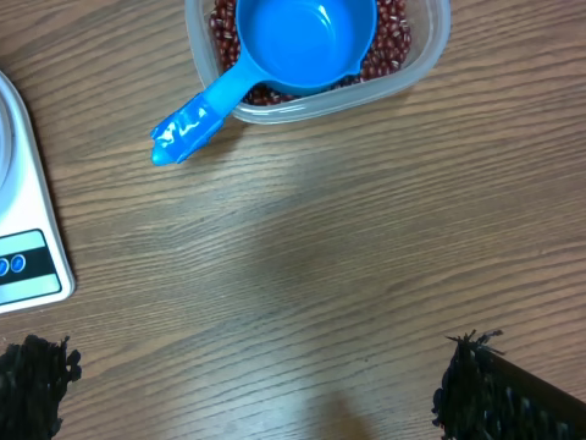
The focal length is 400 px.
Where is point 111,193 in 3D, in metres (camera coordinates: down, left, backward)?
(-0.022, 0.151, -0.316)

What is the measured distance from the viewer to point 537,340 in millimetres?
348

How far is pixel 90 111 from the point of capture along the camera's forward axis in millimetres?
310

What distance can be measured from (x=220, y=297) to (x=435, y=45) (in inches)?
9.49

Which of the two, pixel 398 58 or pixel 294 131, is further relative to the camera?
pixel 294 131

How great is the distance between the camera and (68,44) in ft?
0.997

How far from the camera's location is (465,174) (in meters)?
0.332

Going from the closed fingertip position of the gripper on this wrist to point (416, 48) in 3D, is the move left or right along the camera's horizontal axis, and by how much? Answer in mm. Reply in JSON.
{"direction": "right", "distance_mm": 89}

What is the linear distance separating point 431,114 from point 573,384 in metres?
0.257

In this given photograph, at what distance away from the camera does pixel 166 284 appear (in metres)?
0.325

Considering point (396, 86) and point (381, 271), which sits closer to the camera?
point (396, 86)

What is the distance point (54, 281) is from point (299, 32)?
0.879ft

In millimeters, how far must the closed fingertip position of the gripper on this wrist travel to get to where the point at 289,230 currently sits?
234

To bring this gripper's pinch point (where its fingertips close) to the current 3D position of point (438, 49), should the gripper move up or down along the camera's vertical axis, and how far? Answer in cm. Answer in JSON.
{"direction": "up", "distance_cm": 14.0}

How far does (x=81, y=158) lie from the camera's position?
31.2cm

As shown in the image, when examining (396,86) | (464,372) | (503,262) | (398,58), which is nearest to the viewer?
(464,372)

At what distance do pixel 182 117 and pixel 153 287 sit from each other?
0.157 metres

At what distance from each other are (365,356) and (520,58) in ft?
0.888

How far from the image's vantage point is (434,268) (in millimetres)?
337

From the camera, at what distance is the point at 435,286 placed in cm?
33.8

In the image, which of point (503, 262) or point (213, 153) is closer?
point (213, 153)

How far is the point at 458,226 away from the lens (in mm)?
335

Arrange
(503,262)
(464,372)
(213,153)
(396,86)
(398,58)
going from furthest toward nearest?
(503,262) → (213,153) → (398,58) → (396,86) → (464,372)

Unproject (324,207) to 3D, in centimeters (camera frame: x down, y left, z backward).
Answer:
(-1.0, -2.5, -32.7)

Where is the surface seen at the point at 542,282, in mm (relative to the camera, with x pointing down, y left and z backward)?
(52, -205, -343)

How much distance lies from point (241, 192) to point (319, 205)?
65 mm

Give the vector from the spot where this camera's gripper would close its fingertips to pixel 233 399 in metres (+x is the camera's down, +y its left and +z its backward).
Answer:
(0.120, 0.043, -0.243)
